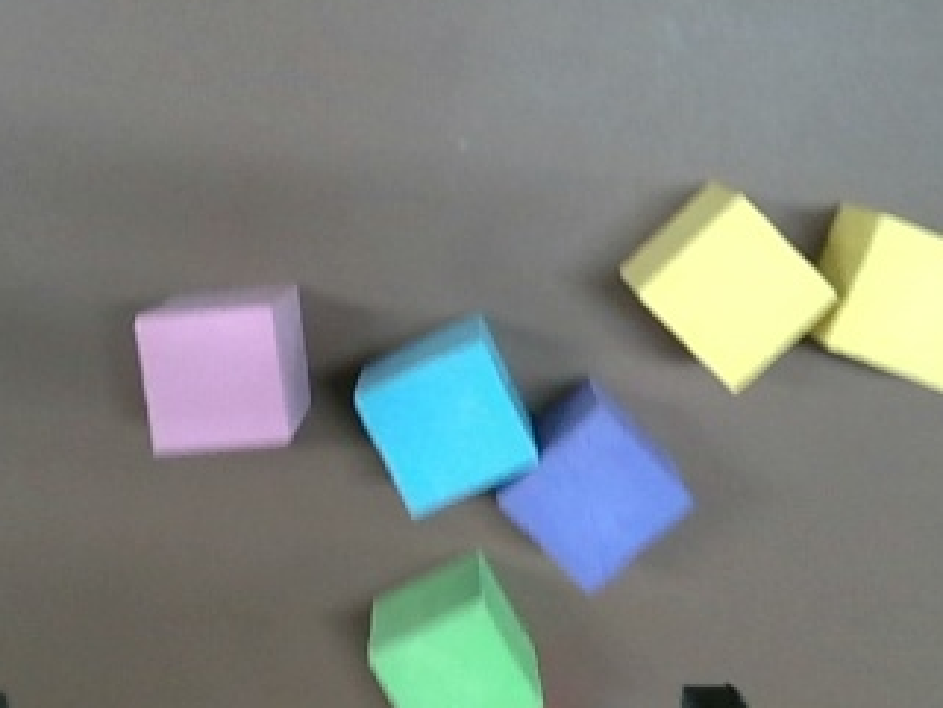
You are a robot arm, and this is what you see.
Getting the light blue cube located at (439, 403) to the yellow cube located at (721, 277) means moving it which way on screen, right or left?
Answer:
right
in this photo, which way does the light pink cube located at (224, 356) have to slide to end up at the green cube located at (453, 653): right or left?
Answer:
right
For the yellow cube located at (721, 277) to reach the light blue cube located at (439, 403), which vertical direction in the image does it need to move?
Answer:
down
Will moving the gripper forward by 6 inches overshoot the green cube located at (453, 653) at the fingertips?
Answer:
nope
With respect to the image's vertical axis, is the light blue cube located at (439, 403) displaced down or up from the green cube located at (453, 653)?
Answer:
up
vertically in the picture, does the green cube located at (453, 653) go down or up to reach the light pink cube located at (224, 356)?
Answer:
up
